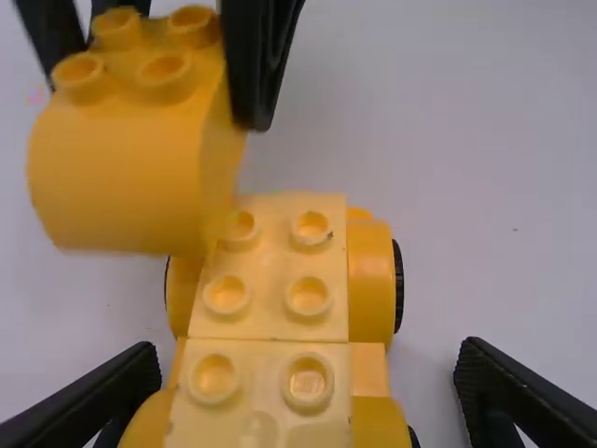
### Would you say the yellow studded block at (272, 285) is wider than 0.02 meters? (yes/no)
Yes

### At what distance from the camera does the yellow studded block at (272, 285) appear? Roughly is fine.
8 centimeters

